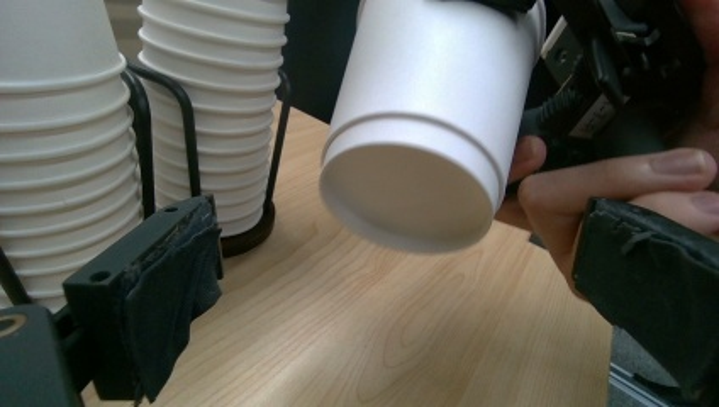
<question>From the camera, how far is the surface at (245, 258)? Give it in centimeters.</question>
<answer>28.4 centimeters</answer>
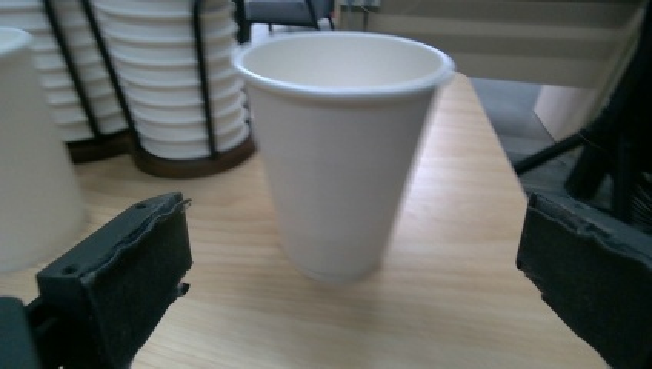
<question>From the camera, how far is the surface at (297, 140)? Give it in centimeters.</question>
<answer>12.3 centimeters</answer>
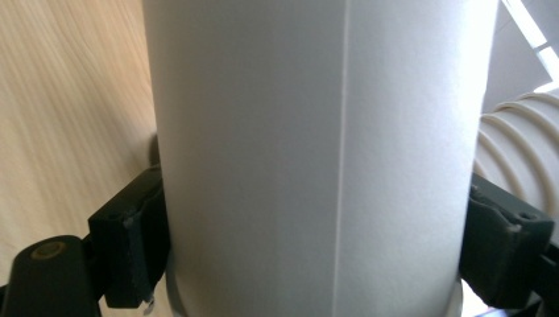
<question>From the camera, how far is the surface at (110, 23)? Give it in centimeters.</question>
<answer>27.7 centimeters</answer>
